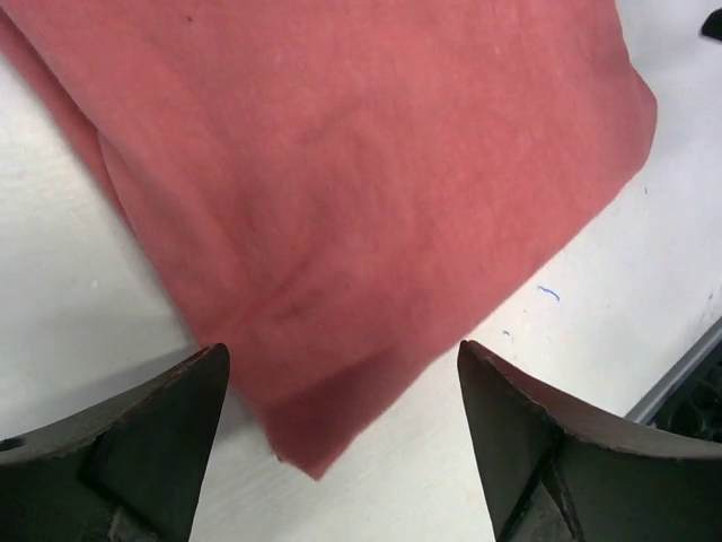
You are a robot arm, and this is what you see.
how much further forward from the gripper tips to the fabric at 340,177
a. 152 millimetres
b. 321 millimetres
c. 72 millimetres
c

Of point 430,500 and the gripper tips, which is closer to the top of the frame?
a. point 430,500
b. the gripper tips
b

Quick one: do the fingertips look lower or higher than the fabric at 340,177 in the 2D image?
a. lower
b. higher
a

